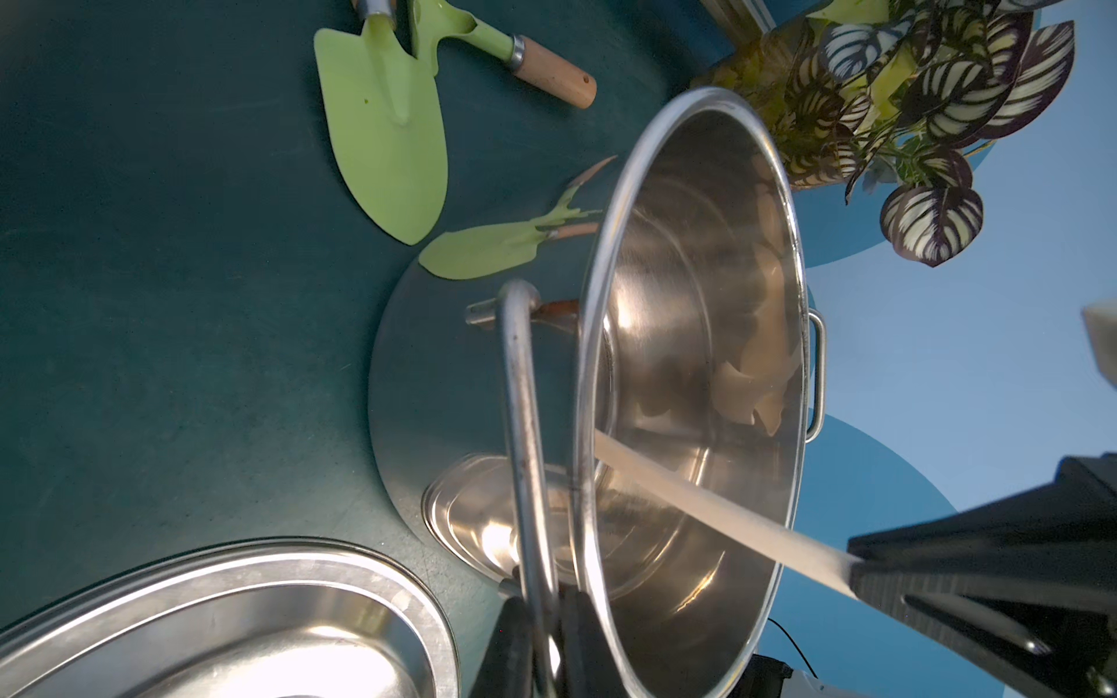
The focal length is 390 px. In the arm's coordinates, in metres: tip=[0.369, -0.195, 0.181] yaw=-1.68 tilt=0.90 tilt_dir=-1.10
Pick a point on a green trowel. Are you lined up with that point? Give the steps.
Green trowel: pixel (378, 85)
Where the gripper would land if lowered vertically: (553, 583)
Error right in the image ≈ 0.024 m (measured in the arm's xy plane; from this camera angle, the point appears left of the landing spot)
Error up in the image ≈ 0.191 m
Image right, in the arm's axes = (cos(yaw), sin(yaw)) = (cos(-1.68), sin(-1.68)) = (-0.109, -0.994)
Image up, in the arm's axes = (-sin(yaw), cos(yaw)) = (0.994, -0.109)
Move = error right * image right + error up * image up = 0.024 * (-0.109, -0.994) + 0.191 * (0.994, -0.109) = (0.187, -0.045) m
Target = tip + move = (0.369, -0.195) + (0.187, -0.045) = (0.556, -0.240) m
Distance to move = sqrt(0.187^2 + (-0.045)^2) = 0.192 m
Lined up (within 0.02 m)? 0.192 >= 0.02, so no
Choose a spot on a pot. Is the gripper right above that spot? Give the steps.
Pot: pixel (669, 352)
Where the gripper would land if lowered vertically: (553, 583)
Error right in the image ≈ 0.212 m
Error up in the image ≈ 0.051 m
Image right, in the arm's axes = (cos(yaw), sin(yaw)) = (cos(-1.68), sin(-1.68)) = (-0.109, -0.994)
Image up, in the arm's axes = (-sin(yaw), cos(yaw)) = (0.994, -0.109)
Move = error right * image right + error up * image up = 0.212 * (-0.109, -0.994) + 0.051 * (0.994, -0.109) = (0.028, -0.216) m
Target = tip + move = (0.369, -0.195) + (0.028, -0.216) = (0.397, -0.411) m
Distance to move = sqrt(0.028^2 + (-0.216)^2) = 0.218 m
Lined up (within 0.02 m)? 0.218 >= 0.02, so no
